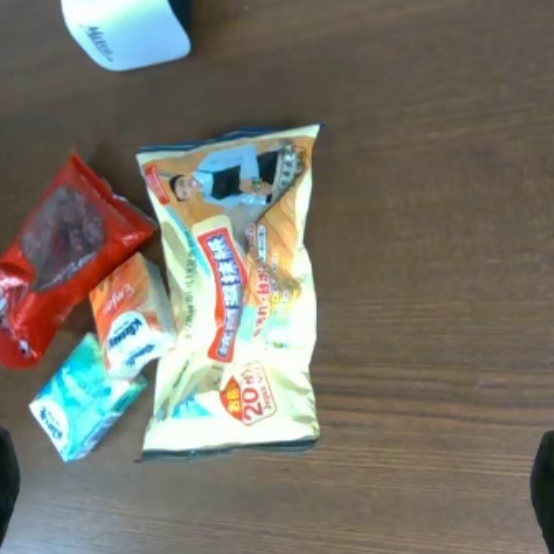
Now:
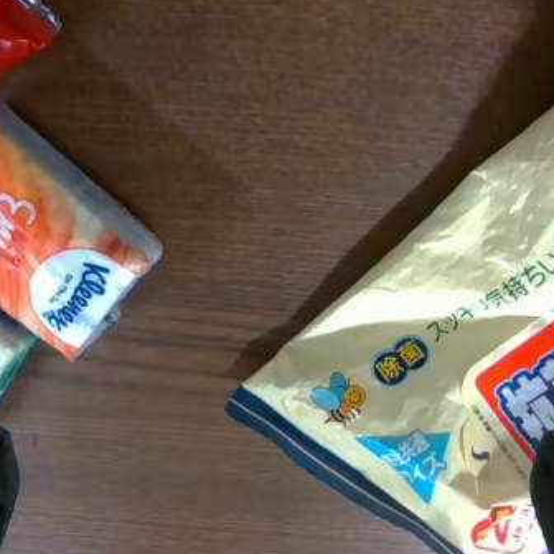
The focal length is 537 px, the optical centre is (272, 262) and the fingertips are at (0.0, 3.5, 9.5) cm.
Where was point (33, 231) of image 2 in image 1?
[127, 300]
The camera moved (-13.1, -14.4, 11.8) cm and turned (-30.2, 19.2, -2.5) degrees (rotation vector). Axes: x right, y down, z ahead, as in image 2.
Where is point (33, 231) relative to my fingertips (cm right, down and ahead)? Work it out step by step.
Same point in image 1: (127, 300)
Lens distortion: small
Corrected for the turn = (127, 300) rotated by (30.2, -19.2, 2.5) degrees = (-129, -41)
Shift in y = -41 - 231 = -272 px
Pixels from centre = -41 - 262 = -303 px
Depth = (focal length · move down - pixels from centre · move ahead) / shift = (537 · (-14.4) - (-303) · 11.8) / (-272) = (-7732.8 - (-3575.4)) / (-272) = -4157.4 / (-272) = 15.3 cm
Right of the camera = (x - centre x) · depth / focal length = (33 - 272) · 15.3 / 537 = -6.8 cm
Down from the camera = (y - centre y) · depth / focal length = (231 - 262) · 15.3 / 537 = -0.9 cm
From the fingertips = (right, down, depth) - fingertips = (-6.8, -0.9, 15.3) - (0.0, 3.5, 9.5) = (-6.8, -4.4, 5.8) cm
Would closing now pinch that exact spot? no
